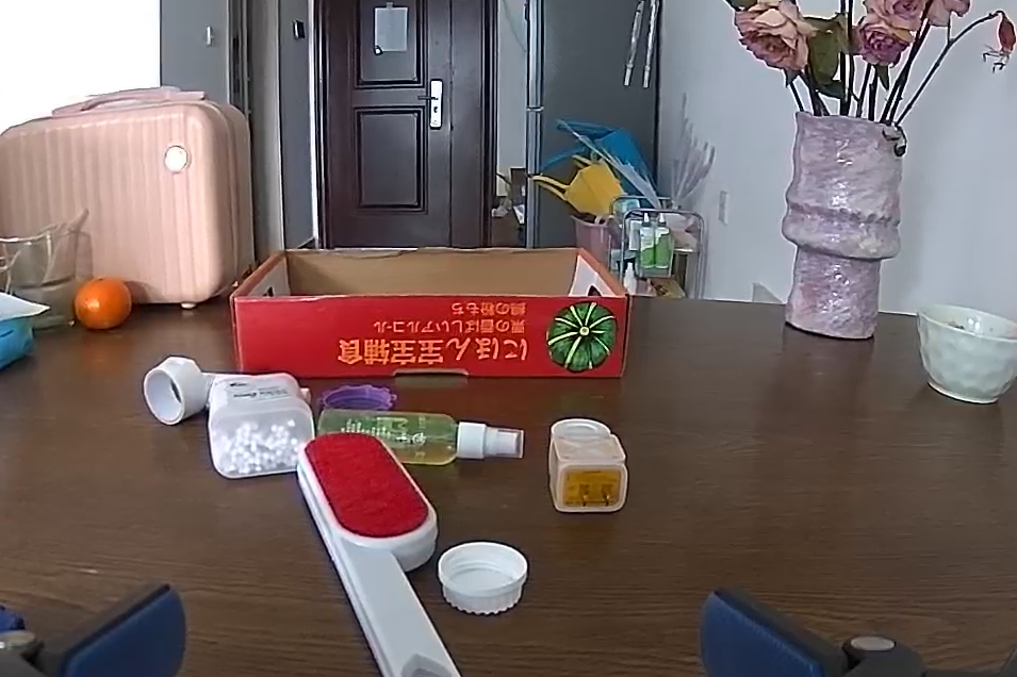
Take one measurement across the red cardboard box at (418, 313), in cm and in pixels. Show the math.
Physical span ≈ 32.5 cm
Edges: (232, 315), (627, 312)
Span in the image = sqrt((627 - 232)^2 + (315 - 312)^2) = 395 px
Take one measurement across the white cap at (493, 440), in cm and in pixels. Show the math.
Physical span ≈ 4.2 cm
Edges: (457, 440), (523, 440)
Span in the image = 523 - 457 = 66 px
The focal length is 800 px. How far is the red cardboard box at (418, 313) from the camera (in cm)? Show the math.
Distance = focal length * physical span / span in the image = 800 * 32.5 / 395 = 65.8 cm
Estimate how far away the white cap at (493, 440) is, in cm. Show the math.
Distance = focal length * physical span / span in the image = 800 * 4.2 / 66 = 50.9 cm
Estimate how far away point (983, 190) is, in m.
0.76
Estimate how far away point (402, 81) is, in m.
4.81
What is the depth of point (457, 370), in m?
0.66
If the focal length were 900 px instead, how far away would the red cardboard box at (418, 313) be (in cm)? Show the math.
Distance = focal length * physical span / span in the image = 900 * 32.5 / 395 = 74.1 cm
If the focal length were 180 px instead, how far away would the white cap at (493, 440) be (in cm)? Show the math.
Distance = focal length * physical span / span in the image = 180 * 4.2 / 66 = 11.5 cm
